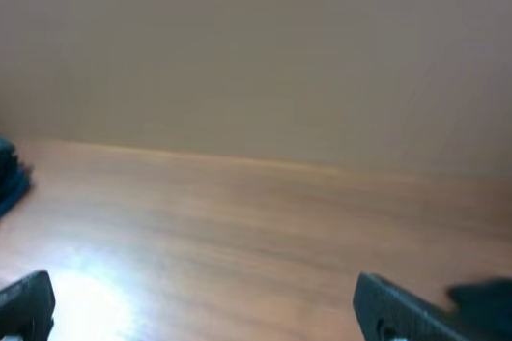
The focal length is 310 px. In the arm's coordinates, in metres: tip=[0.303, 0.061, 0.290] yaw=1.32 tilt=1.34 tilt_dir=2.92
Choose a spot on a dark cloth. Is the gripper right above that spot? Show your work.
Dark cloth: pixel (490, 300)
Where the gripper would land: below the picture
Error right in the picture ≈ 0.268 m
Error up in the picture ≈ 0.128 m
Picture right, in the arm's axes = (cos(yaw), sin(yaw)) = (cos(1.32), sin(1.32)) = (0.248, 0.969)
Picture up, in the arm's axes = (-sin(yaw), cos(yaw)) = (-0.969, 0.248)
Move = error right × picture right + error up × picture up = 0.268 × (0.248, 0.969) + 0.128 × (-0.969, 0.248) = (-0.058, 0.291) m
Goal = tip + move = (0.303, 0.061) + (-0.058, 0.291) = (0.245, 0.352) m
Length of the move = √((-0.058)² + 0.291²) = 0.297 m
Lined up (within 0.02 m)? 0.297 ≥ 0.02, so no
